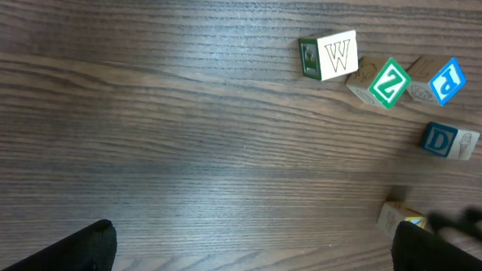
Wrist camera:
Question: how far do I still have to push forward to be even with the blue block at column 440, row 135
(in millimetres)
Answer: 162 millimetres

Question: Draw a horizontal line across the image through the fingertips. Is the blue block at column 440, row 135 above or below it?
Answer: above

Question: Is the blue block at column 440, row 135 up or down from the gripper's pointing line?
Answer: down

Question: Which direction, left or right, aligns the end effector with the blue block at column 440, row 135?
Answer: right

